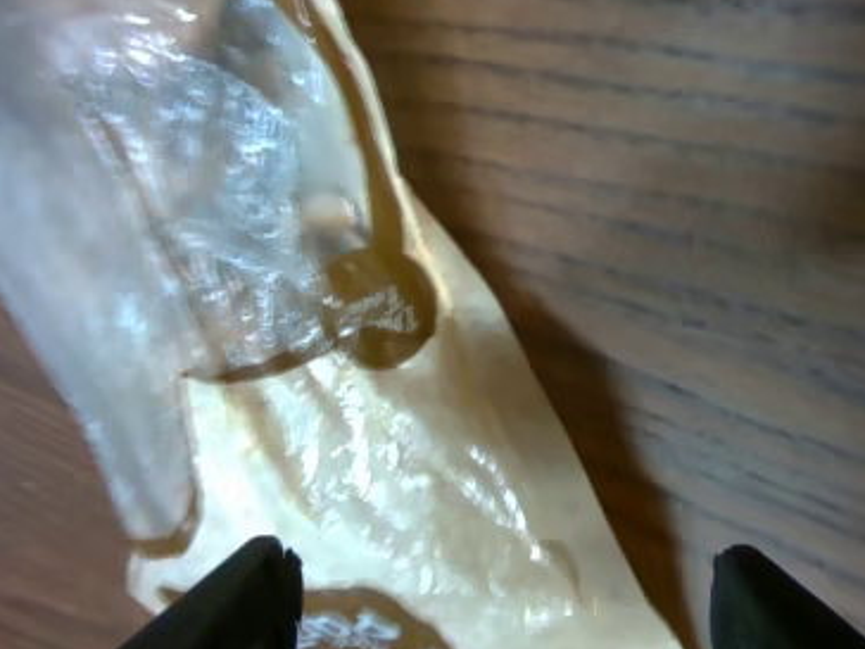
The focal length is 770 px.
Prompt: What is the remaining forward travel for the fingers to reach the pale pouch located at (115, 91), in centimeters? No need to be exact. Tell me briefly.
Response: 5 centimeters more.

Prompt: Determine whether the pale pouch located at (115, 91) is positioned to the right of the gripper in the frame. Yes or no?
Response: No

Prompt: How far above or below the gripper's pointing line is the pale pouch located at (115, 91) in the wrist camera image, in centimeters? No need to be exact. Tell me briefly.
Response: Target offset 5 centimeters up.

